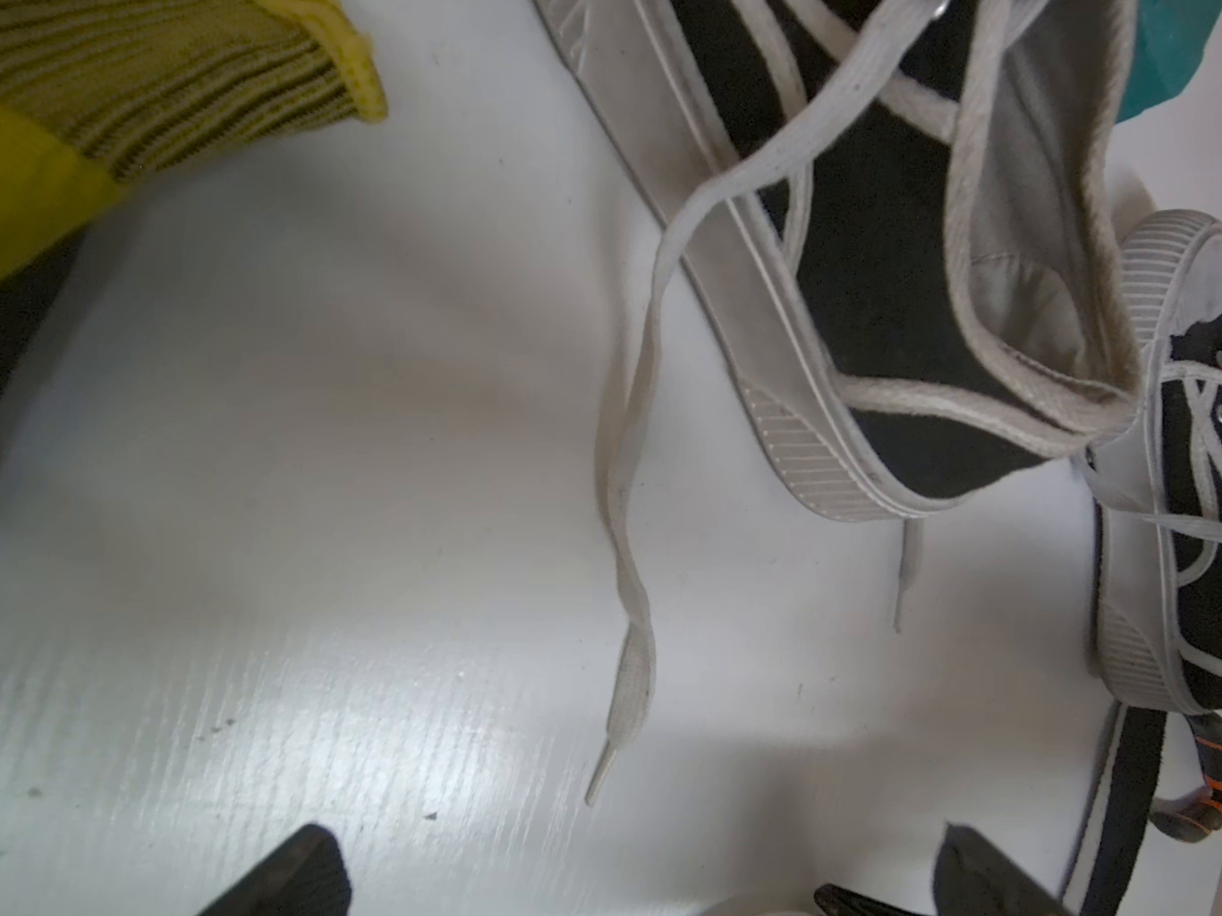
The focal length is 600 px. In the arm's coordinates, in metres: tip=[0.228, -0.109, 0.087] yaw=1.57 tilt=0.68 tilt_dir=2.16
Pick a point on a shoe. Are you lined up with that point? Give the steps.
Shoe: pixel (895, 241)
Spot straight below the gripper: (480, 695)
Offset right in the picture ~ 0.067 m
Offset up in the picture ~ 0.100 m
Picture right, in the arm's axes = (cos(yaw), sin(yaw)) = (cos(1.57), sin(1.57)) = (0.001, 1.000)
Picture up, in the arm's axes = (-sin(yaw), cos(yaw)) = (-1.000, 0.001)
Move = offset right * picture right + offset up * picture up = 0.067 * (0.001, 1.000) + 0.100 * (-1.000, 0.001) = (-0.100, 0.067) m
Target = tip + move = (0.228, -0.109) + (-0.100, 0.067) = (0.128, -0.042) m
Length of the move = sqrt((-0.100)**2 + 0.067**2) = 0.120 m
Lined up (within 0.02 m)? 0.120 >= 0.02, so no
